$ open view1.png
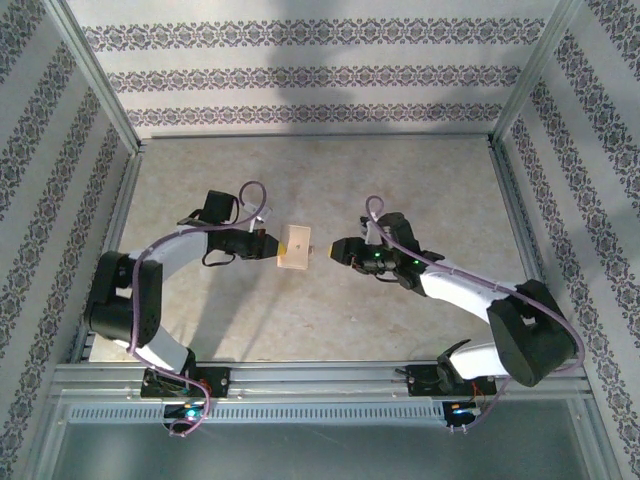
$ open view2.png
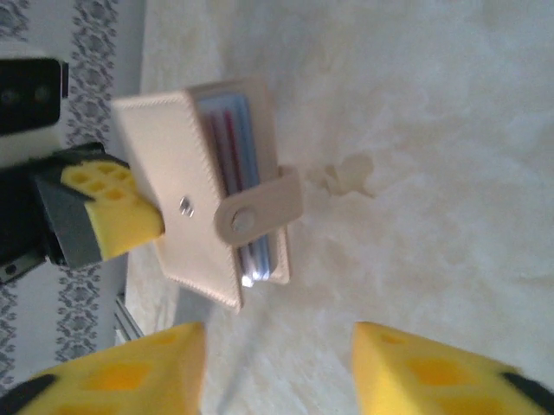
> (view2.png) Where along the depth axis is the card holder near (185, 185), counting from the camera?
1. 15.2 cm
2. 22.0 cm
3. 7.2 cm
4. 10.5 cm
1
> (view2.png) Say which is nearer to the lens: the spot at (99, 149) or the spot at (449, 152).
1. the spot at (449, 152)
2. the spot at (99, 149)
1
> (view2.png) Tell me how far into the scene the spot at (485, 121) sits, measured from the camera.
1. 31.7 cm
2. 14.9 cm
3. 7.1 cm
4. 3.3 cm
2
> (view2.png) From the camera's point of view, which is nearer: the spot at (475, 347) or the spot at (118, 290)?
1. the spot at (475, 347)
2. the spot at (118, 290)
1
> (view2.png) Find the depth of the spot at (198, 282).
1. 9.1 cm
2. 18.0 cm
2
